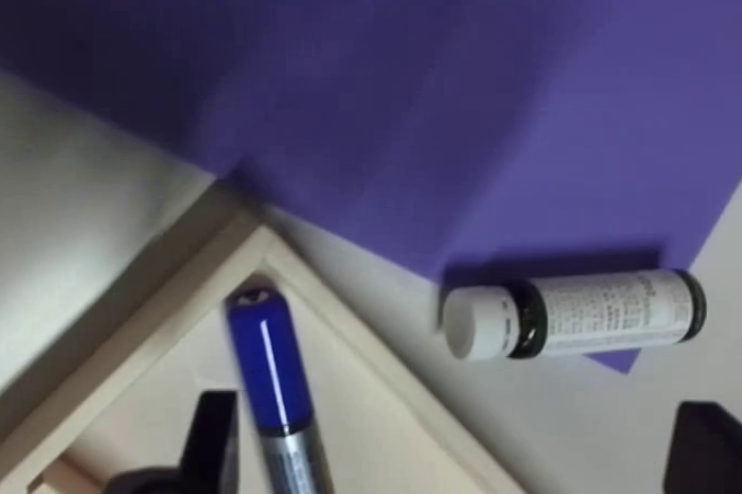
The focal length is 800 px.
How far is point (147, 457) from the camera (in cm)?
23.1
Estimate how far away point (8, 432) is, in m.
0.221
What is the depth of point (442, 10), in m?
0.216
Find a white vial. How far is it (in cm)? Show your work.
Pixel: (579, 313)
Opposite edges: (438, 327), (706, 303)
Size in pixels = √((706 − 438)² + (327 − 303)²) = 269 px
Real size ≈ 8.1 cm
Distance = focal length × real size / size in pixels = 800 × 8.1 / 269 = 24.1 cm
